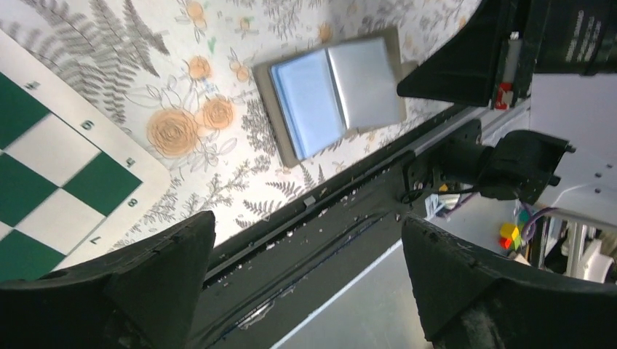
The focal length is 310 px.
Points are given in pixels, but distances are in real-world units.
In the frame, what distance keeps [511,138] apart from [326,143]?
9.67 inches

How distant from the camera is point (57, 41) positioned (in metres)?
0.20

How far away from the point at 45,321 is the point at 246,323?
0.31 m

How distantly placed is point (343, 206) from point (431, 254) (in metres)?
0.28

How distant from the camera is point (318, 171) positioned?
356 millimetres

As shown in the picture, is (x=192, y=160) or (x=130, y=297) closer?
(x=130, y=297)

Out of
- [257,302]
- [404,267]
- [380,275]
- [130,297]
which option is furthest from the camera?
[404,267]

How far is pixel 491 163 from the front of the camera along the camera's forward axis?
1.300 feet

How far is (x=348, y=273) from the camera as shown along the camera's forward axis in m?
0.42

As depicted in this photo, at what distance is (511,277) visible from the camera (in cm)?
7.2

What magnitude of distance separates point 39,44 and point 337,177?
0.29 m

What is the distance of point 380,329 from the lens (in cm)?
49.1

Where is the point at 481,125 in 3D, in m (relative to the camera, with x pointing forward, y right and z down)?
(0.529, 0.292, -0.089)

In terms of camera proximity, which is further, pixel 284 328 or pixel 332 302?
pixel 332 302

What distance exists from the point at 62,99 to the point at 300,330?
1.110 ft

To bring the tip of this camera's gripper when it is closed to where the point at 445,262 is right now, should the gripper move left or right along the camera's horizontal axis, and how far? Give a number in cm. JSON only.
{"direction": "right", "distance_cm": 4.6}

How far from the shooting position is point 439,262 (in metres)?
0.10

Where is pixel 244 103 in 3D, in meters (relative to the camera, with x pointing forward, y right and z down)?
(0.287, -0.061, -0.068)

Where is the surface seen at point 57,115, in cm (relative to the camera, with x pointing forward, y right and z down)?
(21.0, -17.2, -4.2)

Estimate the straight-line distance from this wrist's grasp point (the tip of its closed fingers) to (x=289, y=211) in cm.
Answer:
19.9

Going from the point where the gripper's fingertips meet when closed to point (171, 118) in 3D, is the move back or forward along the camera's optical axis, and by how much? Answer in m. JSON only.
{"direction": "forward", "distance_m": 0.104}

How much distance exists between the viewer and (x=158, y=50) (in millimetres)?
238

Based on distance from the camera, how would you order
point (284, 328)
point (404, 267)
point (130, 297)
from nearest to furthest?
point (130, 297) < point (284, 328) < point (404, 267)

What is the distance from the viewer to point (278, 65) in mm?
290

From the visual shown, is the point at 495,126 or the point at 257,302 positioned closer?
the point at 257,302

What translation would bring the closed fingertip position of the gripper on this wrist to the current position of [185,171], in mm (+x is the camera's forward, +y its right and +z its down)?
(120, -105, -24)

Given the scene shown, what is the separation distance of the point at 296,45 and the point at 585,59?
0.23 metres
